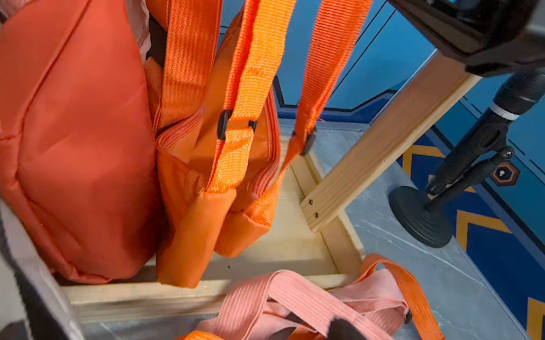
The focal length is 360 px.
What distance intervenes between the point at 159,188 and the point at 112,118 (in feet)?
0.327

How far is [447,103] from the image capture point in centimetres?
43.6

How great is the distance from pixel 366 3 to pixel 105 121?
167 mm

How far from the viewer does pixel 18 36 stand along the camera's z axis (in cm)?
15.7

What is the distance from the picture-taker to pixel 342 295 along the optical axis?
462mm

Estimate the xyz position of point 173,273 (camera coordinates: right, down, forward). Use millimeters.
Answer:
(-83, 80, 296)

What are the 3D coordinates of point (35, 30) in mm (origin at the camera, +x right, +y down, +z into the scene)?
(-120, -66, 157)

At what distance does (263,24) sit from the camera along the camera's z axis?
192 mm

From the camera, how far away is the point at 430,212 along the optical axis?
29.59 inches

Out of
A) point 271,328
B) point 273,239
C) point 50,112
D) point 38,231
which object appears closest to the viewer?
point 50,112

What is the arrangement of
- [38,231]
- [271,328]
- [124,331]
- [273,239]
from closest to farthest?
[38,231] → [124,331] → [271,328] → [273,239]

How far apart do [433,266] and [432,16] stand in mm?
552

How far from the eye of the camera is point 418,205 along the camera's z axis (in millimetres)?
754

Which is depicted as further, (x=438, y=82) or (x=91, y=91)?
(x=438, y=82)

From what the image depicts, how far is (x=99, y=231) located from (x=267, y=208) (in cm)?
12.6

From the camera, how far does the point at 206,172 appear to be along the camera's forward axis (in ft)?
0.790

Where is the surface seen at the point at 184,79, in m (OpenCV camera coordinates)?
(-0.072, -0.069, 0.280)

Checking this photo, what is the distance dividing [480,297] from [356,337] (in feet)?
2.280

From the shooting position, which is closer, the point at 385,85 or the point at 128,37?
the point at 128,37

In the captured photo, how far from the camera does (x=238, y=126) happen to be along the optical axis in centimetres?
21.2

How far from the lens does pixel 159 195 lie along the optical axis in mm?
309

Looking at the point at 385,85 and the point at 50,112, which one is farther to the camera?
the point at 385,85

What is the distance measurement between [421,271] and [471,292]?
9.2cm
